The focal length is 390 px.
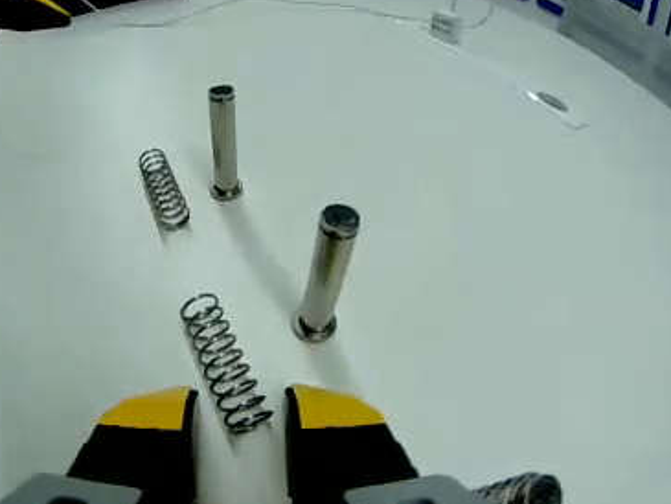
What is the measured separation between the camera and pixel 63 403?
10.6 cm

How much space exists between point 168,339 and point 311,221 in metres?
0.088

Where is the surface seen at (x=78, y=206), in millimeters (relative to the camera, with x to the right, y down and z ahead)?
(-133, -21, 168)

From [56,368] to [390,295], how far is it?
139 mm

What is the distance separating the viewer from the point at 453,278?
177 mm

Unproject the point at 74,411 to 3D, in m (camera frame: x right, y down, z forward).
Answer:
(-0.087, 0.060, 0.106)

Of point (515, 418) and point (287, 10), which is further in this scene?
point (287, 10)

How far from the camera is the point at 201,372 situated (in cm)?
12.8

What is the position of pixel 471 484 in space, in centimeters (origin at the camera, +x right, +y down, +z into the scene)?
(5.3, 8.3, 11.5)

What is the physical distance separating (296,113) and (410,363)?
18.6 cm

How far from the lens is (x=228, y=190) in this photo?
187mm

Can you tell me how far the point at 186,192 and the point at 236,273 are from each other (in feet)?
0.198

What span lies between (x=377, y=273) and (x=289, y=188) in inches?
2.65

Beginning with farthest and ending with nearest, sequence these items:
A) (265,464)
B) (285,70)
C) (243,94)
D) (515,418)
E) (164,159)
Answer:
(285,70), (243,94), (164,159), (515,418), (265,464)

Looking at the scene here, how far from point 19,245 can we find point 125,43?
0.308 m

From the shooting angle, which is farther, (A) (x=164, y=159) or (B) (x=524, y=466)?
(A) (x=164, y=159)

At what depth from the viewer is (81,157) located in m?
0.195

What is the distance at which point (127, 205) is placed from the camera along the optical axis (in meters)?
0.175

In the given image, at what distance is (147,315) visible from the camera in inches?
5.46

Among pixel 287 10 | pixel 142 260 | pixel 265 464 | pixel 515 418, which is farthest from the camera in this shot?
pixel 287 10

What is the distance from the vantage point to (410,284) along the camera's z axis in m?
0.171

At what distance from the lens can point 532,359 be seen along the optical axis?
0.502 feet

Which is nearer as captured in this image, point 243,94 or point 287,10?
point 243,94
